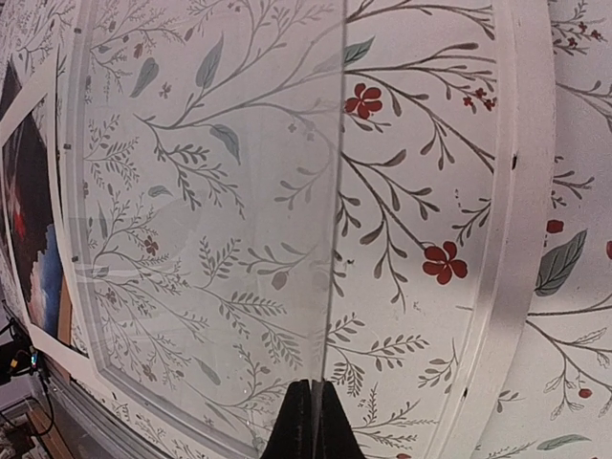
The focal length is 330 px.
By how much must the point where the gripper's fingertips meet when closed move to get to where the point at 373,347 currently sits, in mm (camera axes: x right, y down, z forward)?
(30, 5, 53)

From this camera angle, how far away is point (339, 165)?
139mm

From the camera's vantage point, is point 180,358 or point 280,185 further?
point 180,358

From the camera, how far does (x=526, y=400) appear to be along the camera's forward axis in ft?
0.383

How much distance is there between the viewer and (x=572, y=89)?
0.091 meters

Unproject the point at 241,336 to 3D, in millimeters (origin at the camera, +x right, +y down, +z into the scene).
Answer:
(-39, 63, 181)

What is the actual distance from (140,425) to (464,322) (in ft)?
1.128

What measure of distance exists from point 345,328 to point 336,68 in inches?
4.74

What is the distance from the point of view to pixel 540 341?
0.112 m

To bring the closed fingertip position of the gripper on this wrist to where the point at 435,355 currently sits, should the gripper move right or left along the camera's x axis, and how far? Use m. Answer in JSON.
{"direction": "right", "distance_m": 0.057}

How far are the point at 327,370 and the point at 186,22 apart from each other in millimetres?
216

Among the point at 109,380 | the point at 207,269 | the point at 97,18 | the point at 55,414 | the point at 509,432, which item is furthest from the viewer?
the point at 55,414

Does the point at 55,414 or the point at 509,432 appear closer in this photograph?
the point at 509,432

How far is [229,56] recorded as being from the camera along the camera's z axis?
6.03 inches

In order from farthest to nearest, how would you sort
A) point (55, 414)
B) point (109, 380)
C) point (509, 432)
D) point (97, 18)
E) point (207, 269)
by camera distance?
point (55, 414)
point (109, 380)
point (97, 18)
point (207, 269)
point (509, 432)

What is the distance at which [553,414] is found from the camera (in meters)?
0.111

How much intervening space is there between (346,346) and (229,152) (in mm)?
115

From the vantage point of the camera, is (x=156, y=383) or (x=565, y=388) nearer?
(x=565, y=388)

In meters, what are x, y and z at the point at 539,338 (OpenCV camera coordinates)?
(0.101, 0.049, 0.112)

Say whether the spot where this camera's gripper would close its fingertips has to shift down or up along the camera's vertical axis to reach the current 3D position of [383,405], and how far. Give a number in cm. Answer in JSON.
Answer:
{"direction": "down", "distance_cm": 4.0}

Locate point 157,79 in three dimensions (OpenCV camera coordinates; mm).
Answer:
(-96, -94, 178)

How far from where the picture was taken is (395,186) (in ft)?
0.428

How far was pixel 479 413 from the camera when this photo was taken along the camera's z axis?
12.1 centimetres

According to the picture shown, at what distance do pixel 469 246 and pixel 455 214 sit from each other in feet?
0.047

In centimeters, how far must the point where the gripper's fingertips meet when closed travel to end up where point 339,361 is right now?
6.7

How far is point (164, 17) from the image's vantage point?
16.9 cm

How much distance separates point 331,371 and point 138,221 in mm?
159
